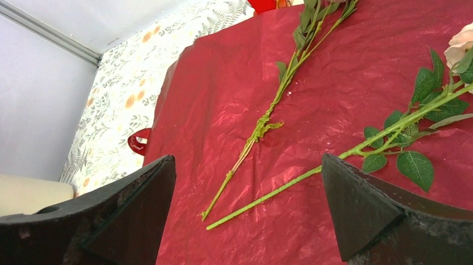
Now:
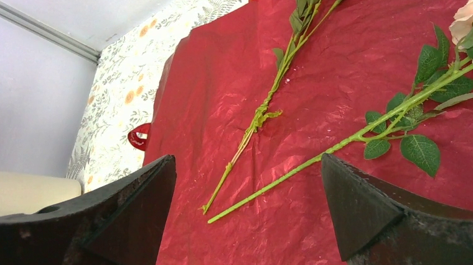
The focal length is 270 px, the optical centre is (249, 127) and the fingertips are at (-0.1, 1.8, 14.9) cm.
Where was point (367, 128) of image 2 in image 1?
[365, 143]
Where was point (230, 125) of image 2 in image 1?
[232, 133]
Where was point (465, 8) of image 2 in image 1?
[459, 36]
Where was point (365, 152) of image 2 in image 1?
[363, 166]
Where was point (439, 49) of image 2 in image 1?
[434, 72]
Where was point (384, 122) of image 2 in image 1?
[382, 138]
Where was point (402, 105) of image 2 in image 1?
[400, 123]
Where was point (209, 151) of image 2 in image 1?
[210, 159]
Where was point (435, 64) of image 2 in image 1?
[431, 85]
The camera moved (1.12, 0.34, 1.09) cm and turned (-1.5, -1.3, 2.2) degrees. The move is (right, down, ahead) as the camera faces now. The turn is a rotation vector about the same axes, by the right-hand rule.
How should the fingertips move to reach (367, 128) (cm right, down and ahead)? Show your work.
In image 1: (365, 143)
Lens distortion: small
Corrected for the turn = (365, 143) rotated by (1.5, 1.3, -2.2) degrees = (373, 131)
Disparity in x = 373 - 367 = 6 px, too small to triangulate
Estimated depth ~ 26.5 cm
Right of the camera = (x - centre x) * depth / focal length = (367 - 249) * 26.5 / 270 = 11.6 cm
Down from the camera = (y - centre y) * depth / focal length = (128 - 127) * 26.5 / 270 = 0.1 cm
From the fingertips = (right, down, depth) - fingertips = (11.6, 0.1, 26.5) - (-0.1, 1.8, 14.9) = (11.7, -1.7, 11.6) cm
Between the fingers? no
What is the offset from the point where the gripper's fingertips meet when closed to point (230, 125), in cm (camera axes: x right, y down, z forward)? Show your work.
In image 1: (232, 133)
Lens distortion: small
Corrected for the turn = (232, 133) rotated by (1.5, 1.3, -2.2) degrees = (238, 126)
Disparity in x = 238 - 230 = 8 px, too small to triangulate
Estimated depth ~ 39.1 cm
Right of the camera = (x - centre x) * depth / focal length = (230 - 249) * 39.1 / 270 = -2.8 cm
Down from the camera = (y - centre y) * depth / focal length = (125 - 127) * 39.1 / 270 = -0.3 cm
From the fingertips = (right, down, depth) - fingertips = (-2.8, -0.3, 39.1) - (-0.1, 1.8, 14.9) = (-2.7, -2.1, 24.2) cm
Between the fingers? no
